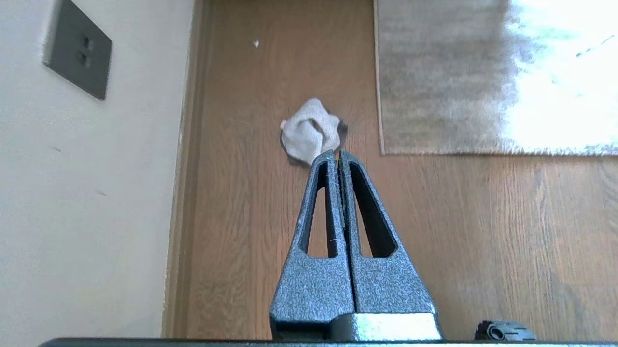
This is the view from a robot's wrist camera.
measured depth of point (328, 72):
72.5 cm
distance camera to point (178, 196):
60.2 cm
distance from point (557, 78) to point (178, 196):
86.0 cm
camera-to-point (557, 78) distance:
70.8 cm
